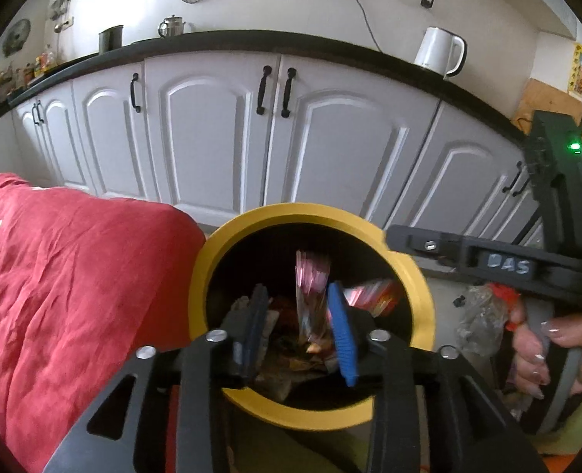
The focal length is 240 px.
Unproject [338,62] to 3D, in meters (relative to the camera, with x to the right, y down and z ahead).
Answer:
(0.104, -0.388, 0.416)

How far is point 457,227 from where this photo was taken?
0.683 metres

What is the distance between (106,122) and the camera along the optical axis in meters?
0.565

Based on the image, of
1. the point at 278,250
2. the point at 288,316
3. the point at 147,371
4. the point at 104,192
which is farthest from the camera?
the point at 104,192

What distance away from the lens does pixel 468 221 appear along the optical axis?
657 mm

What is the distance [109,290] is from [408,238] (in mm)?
216

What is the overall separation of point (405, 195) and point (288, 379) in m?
0.580

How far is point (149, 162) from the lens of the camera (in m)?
0.675

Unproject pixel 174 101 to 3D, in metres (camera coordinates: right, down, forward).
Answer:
(-0.326, -0.373, 0.524)

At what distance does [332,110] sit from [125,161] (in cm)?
72.7

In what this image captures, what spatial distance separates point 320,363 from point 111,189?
100.7 cm

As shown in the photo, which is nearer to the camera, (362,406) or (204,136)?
(362,406)

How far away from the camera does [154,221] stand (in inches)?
7.67

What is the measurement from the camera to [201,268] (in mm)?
229

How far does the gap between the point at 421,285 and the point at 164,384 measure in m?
0.281

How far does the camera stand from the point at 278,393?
30.7 centimetres

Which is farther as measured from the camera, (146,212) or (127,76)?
(127,76)

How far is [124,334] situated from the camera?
118 millimetres

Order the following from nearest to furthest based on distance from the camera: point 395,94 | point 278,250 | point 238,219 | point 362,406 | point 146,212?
point 362,406, point 146,212, point 238,219, point 278,250, point 395,94

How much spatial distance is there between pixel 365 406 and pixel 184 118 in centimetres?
72.4

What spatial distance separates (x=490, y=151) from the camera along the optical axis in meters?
0.470

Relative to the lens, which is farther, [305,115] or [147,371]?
[305,115]

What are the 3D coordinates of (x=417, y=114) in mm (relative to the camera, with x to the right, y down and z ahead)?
(309, -302, 467)
